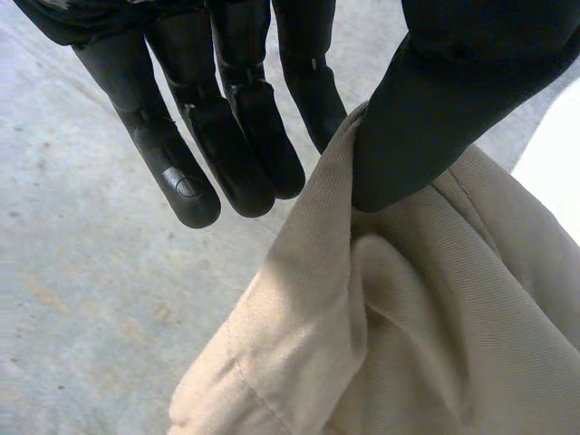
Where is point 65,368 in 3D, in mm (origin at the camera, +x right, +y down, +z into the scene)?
(-389, 256, 609)

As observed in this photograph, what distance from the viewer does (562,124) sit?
27.31 inches

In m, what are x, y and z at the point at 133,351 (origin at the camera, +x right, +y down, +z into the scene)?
(-0.277, 0.231, 0.624)

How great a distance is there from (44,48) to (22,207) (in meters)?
0.340

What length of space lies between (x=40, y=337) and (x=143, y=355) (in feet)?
0.595

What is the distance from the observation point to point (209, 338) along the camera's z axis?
0.639m

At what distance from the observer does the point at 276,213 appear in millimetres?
701

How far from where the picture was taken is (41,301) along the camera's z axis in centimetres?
62.8

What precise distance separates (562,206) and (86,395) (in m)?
0.824

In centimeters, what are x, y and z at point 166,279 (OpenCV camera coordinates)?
(-22.9, 10.9, 65.4)

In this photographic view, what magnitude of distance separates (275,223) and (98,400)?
435 mm

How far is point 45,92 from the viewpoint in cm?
70.9

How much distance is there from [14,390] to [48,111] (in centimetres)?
51.6

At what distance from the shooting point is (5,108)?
27.42 inches

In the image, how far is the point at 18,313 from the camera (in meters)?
0.621

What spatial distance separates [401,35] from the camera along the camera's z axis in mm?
814

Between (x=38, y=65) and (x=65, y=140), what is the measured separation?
178 millimetres

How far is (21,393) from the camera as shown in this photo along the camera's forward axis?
596mm
